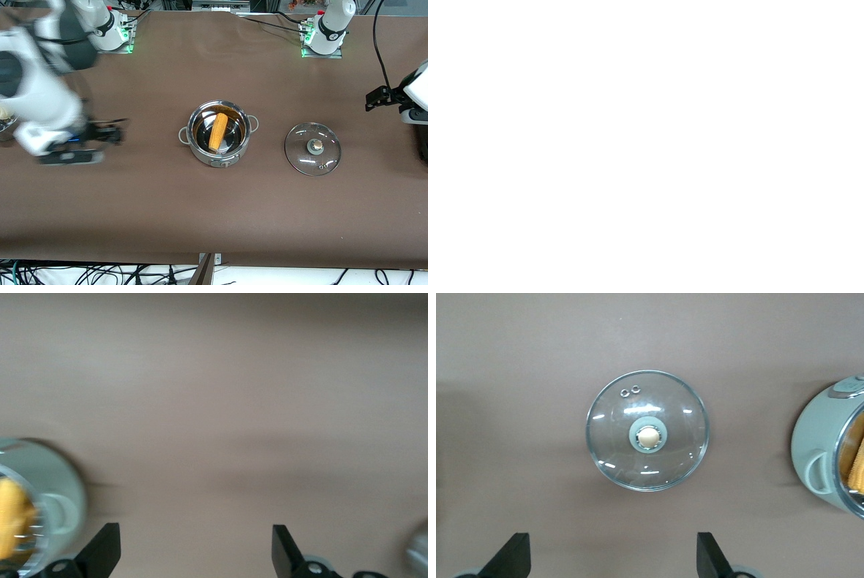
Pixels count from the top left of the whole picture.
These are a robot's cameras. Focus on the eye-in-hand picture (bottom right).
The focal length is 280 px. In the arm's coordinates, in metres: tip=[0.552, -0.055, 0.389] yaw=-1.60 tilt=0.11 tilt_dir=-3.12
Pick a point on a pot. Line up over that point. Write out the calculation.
Pot: pixel (816, 447)
Going straight down, the gripper lands at: (625, 424)
Error right in the image ≈ 0.318 m
Error up in the image ≈ -0.030 m
Image right, in the arm's axes = (cos(yaw), sin(yaw)) = (cos(-1.60), sin(-1.60)) = (-0.029, -1.000)
Image up, in the arm's axes = (-sin(yaw), cos(yaw)) = (1.000, -0.029)
Move = error right × image right + error up × image up = 0.318 × (-0.029, -1.000) + (-0.030) × (1.000, -0.029) = (-0.039, -0.317) m
Target = tip + move = (0.552, -0.055) + (-0.039, -0.317) = (0.513, -0.372) m
Length of the move = √((-0.039)² + (-0.317)²) = 0.319 m
Lined up before the move (within 0.02 m)? 0.319 ≥ 0.02, so no
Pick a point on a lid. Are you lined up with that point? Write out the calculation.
Lid: pixel (647, 430)
Going straight down, the gripper lands at: (625, 424)
Error right in the image ≈ 0.042 m
Error up in the image ≈ -0.009 m
Image right, in the arm's axes = (cos(yaw), sin(yaw)) = (cos(-1.60), sin(-1.60)) = (-0.029, -1.000)
Image up, in the arm's axes = (-sin(yaw), cos(yaw)) = (1.000, -0.029)
Move = error right × image right + error up × image up = 0.042 × (-0.029, -1.000) + (-0.009) × (1.000, -0.029) = (-0.010, -0.042) m
Target = tip + move = (0.552, -0.055) + (-0.010, -0.042) = (0.542, -0.097) m
Length of the move = √((-0.010)² + (-0.042)²) = 0.043 m
Lined up (within 0.02 m)? 0.043 ≥ 0.02, so no
